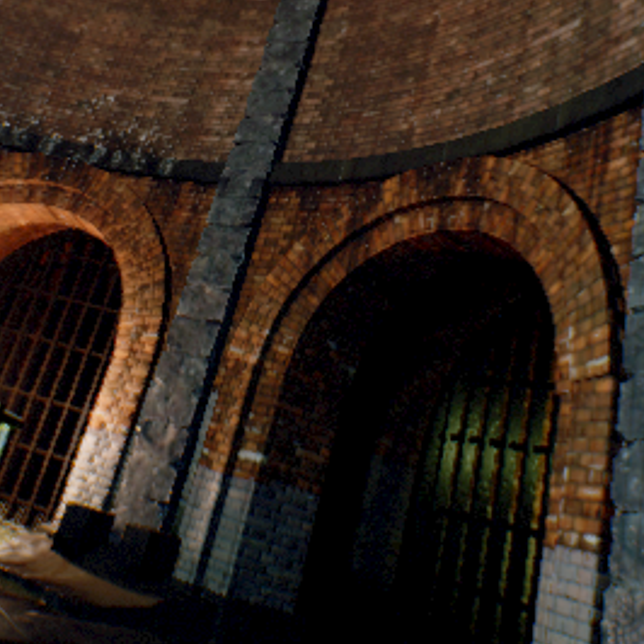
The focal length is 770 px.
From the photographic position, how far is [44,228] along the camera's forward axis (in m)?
12.7

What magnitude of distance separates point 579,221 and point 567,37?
7.04 ft

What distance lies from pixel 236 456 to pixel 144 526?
3.60 ft

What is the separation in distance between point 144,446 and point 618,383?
5.16 meters

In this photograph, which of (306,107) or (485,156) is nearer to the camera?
(485,156)

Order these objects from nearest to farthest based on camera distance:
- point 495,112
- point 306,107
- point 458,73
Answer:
point 495,112 → point 458,73 → point 306,107

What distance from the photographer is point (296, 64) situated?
9588 mm

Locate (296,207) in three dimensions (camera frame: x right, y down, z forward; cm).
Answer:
(-31, -140, 904)

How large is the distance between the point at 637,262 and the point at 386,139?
396 cm

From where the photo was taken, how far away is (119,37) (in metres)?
10.8

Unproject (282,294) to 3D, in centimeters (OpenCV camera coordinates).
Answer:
(-45, -37, 855)

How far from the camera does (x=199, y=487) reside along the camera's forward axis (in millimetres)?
8311

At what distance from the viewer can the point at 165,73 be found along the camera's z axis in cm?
1053

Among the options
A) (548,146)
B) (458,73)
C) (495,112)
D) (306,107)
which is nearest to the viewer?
(548,146)

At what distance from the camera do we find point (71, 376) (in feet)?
58.9

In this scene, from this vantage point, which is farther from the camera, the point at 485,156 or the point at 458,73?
the point at 458,73

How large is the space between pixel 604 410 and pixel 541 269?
1487 millimetres

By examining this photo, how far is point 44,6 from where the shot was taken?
35.6 ft

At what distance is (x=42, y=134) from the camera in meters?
10.4

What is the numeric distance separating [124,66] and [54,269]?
158 inches

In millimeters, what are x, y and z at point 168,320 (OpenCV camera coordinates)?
(-1850, -82, 9330)

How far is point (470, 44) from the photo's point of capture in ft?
26.7
